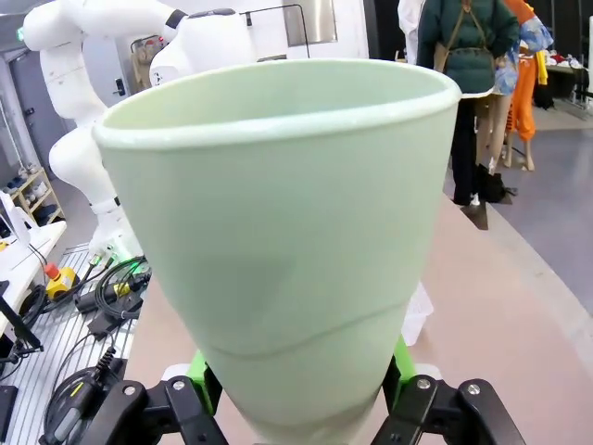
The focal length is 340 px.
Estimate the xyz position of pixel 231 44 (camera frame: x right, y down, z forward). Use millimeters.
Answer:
(-87, -249, 389)

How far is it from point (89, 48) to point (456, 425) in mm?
4190

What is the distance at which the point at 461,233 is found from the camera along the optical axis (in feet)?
1.762

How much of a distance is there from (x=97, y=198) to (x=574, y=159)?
11.842ft

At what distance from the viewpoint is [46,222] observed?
8.712ft

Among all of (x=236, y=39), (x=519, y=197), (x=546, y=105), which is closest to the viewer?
(x=236, y=39)

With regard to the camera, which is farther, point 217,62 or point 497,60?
point 497,60

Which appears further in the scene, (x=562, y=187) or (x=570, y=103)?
(x=570, y=103)

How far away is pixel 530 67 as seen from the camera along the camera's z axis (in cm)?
180.2

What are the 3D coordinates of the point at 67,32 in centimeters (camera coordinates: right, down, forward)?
(-47.4, -41.4, 48.5)

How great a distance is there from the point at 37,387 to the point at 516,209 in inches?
99.66

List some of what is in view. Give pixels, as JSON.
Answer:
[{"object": "cup", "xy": [279, 232]}]

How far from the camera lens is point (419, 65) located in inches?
67.16

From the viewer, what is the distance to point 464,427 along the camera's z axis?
0.269 ft

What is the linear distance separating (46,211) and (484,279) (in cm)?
377.4

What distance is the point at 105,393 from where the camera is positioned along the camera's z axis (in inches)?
20.02

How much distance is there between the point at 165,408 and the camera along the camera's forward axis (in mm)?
87

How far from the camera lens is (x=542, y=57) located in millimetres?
1745
